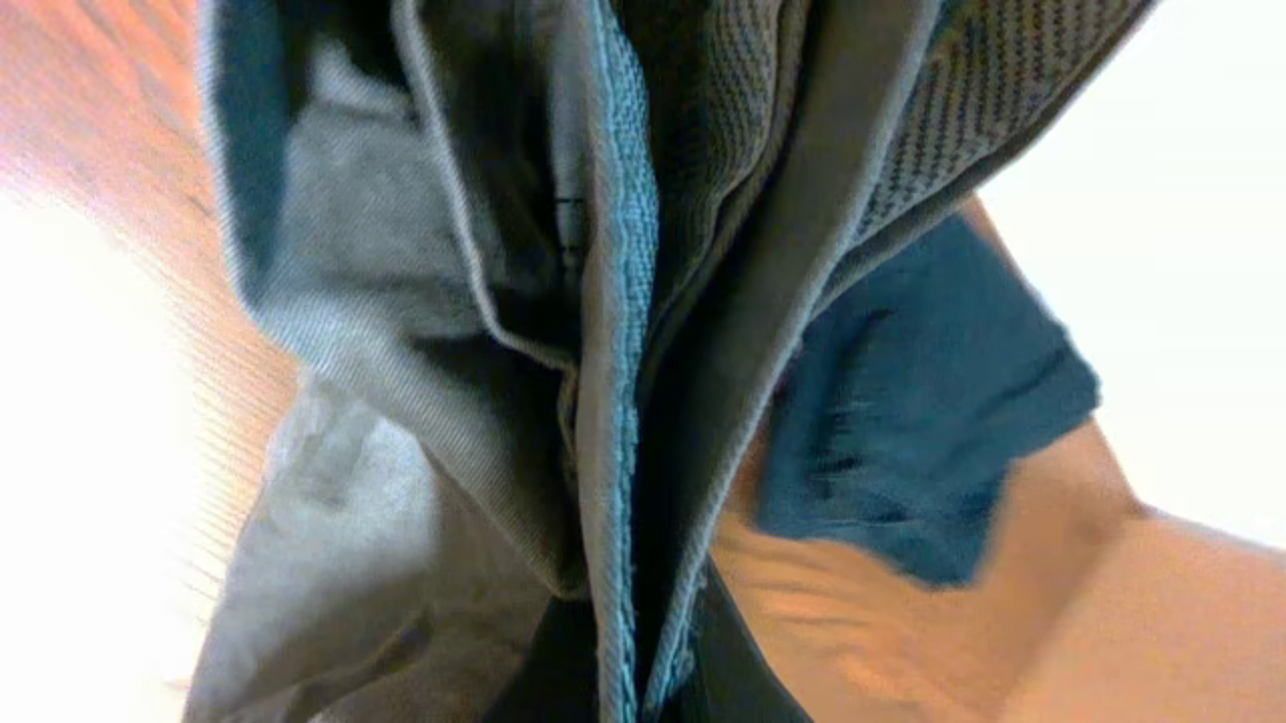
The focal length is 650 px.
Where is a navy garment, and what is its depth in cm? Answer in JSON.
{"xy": [939, 382], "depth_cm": 43.7}
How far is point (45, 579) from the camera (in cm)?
27.8
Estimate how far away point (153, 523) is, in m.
0.29
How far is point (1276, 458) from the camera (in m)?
0.53
